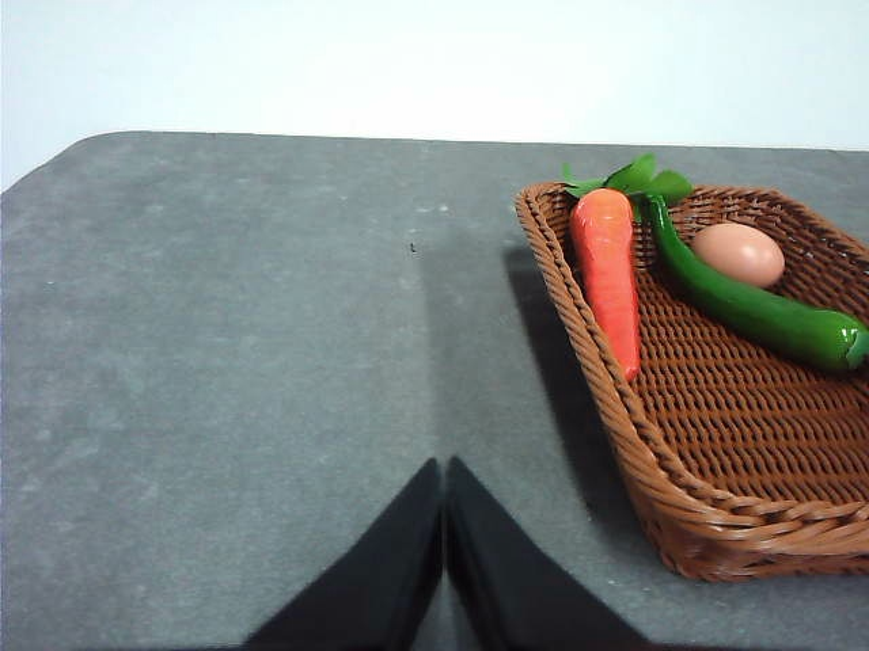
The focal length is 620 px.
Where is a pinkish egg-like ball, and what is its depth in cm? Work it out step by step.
Position in the image: (736, 251)
Edge pixels: (699, 231), (783, 273)
Size in the image = √((783 − 699)² + (273 − 231)²) = 94 px
Real size ≈ 5.8 cm
Distance from the camera = focal length × real size / size in the image = 620 × 5.8 / 94 = 38.3 cm
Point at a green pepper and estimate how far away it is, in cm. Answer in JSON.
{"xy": [752, 304], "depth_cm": 35.6}
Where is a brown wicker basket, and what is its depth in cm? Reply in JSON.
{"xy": [706, 449], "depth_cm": 29.2}
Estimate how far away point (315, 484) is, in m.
0.277
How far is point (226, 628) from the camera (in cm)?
22.0
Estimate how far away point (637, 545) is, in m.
0.257
